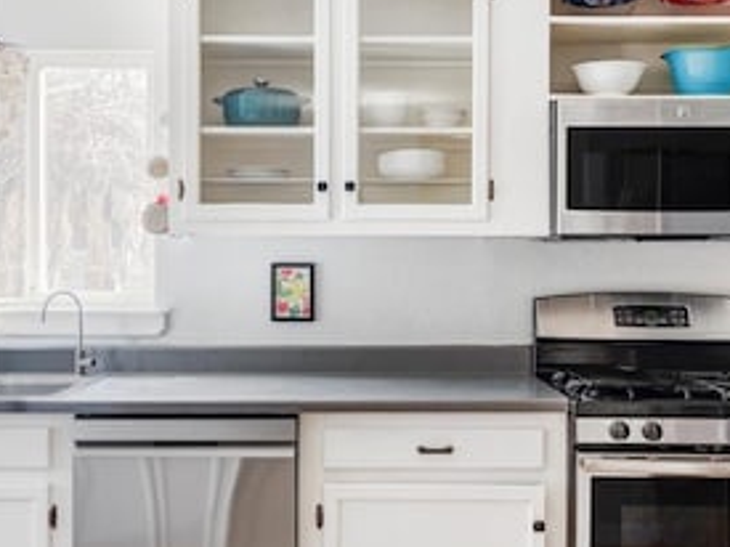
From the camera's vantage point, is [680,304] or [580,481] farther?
[680,304]

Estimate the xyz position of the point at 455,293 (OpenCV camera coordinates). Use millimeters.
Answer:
(298, 65, 3429)

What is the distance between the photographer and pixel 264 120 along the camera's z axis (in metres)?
3.12

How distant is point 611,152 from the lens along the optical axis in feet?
9.93

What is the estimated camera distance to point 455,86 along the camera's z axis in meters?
3.17

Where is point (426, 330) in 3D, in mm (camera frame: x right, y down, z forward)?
(202, 188, 3433)

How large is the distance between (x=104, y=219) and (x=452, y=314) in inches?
47.3

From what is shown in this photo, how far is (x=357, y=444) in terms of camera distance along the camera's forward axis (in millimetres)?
2826

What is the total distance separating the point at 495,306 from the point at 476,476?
0.76 m

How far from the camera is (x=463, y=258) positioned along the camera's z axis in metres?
3.43

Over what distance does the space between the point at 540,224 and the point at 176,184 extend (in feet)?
3.58

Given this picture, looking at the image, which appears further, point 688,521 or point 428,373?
point 428,373

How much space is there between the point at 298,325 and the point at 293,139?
64 cm

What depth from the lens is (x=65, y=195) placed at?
11.4ft

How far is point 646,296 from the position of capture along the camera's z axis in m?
3.39

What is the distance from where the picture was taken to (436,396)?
2855 mm

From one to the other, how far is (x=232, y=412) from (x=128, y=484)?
0.33 metres

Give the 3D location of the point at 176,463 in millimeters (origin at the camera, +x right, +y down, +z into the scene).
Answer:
(-501, 504, 2773)

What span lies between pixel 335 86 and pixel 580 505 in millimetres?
1385

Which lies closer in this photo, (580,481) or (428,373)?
(580,481)

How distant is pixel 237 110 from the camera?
3118mm
